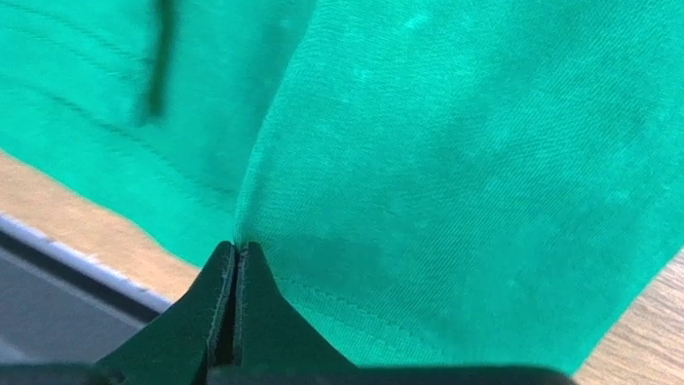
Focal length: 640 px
Tell which is farther away: the spot at (18, 290) or the spot at (7, 21).
The spot at (18, 290) is farther.
Assess if the spot at (145, 247) is at a larger distance from the camera than the spot at (600, 28).
Yes.
What distance is there between the spot at (18, 290) and the spot at (347, 209), in centimetres?
About 13.1 cm.
